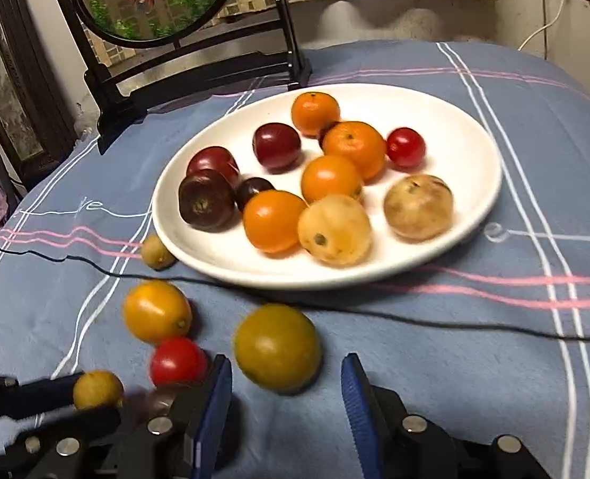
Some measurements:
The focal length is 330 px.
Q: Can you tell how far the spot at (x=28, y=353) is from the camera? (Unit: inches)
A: 7.5in
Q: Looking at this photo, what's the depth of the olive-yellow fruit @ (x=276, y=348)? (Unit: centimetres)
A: 12.5cm
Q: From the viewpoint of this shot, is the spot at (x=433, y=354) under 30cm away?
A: Yes
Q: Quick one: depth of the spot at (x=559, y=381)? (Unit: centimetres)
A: 10.2cm
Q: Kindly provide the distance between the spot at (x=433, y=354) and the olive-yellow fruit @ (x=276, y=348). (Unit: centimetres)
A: 7.2cm
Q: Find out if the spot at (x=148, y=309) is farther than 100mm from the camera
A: Yes
